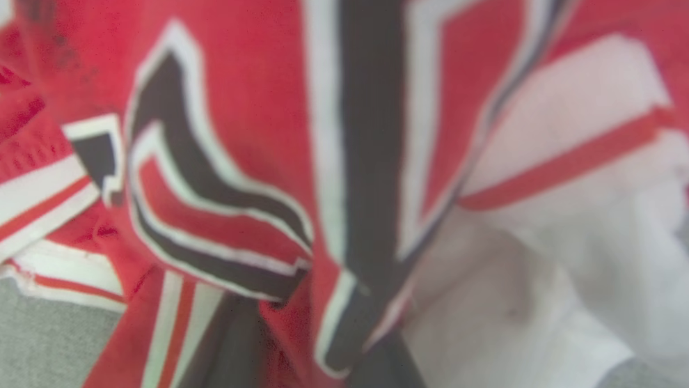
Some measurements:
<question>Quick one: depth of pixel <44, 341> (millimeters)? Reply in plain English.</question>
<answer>The depth is 122 millimeters.</answer>
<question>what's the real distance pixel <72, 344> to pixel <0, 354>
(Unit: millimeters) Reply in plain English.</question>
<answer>Roughly 42 millimeters.</answer>
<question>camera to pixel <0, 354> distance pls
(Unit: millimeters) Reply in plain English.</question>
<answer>Estimated at 126 millimeters.</answer>
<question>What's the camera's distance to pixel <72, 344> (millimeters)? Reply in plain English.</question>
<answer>Estimated at 120 millimeters.</answer>
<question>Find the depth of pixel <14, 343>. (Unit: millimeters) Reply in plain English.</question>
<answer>Roughly 124 millimeters.</answer>
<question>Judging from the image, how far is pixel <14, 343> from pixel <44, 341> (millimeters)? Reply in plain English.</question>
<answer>~17 millimeters</answer>
